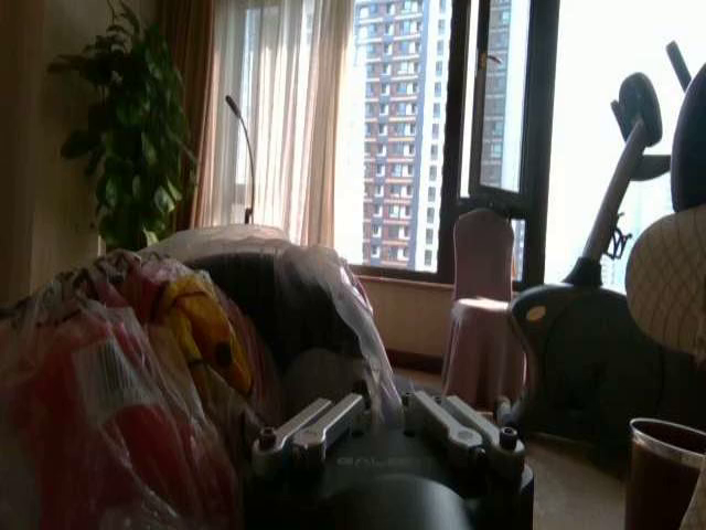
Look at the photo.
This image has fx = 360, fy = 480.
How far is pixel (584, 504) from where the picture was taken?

112.7 centimetres.

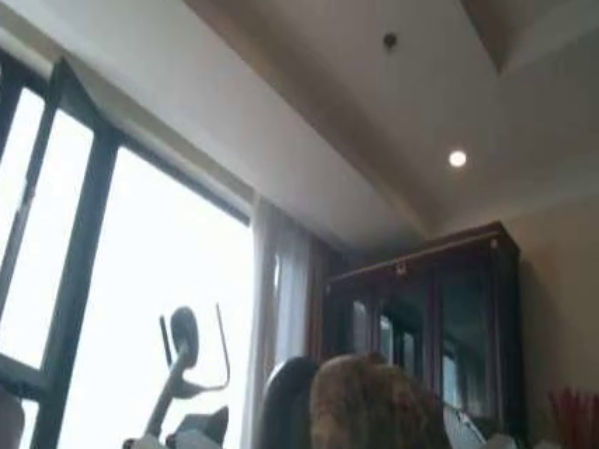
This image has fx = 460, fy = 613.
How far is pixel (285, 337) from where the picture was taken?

350.1 centimetres.

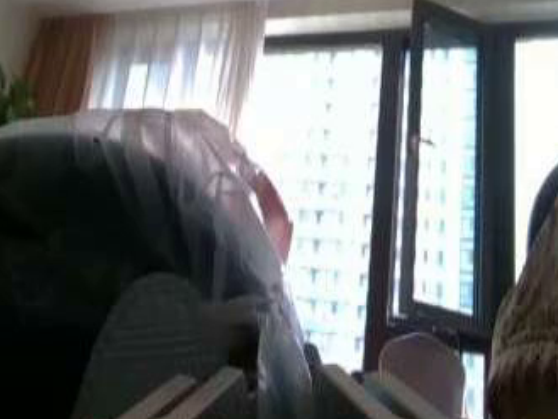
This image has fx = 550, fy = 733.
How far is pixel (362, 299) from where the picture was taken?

307.3 centimetres.

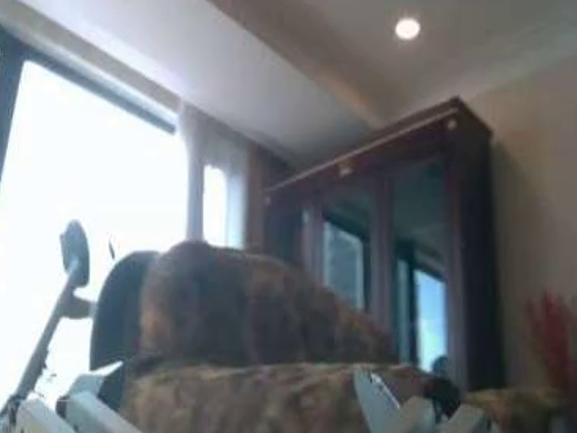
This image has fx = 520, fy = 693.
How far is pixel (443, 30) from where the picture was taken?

310.3 centimetres.

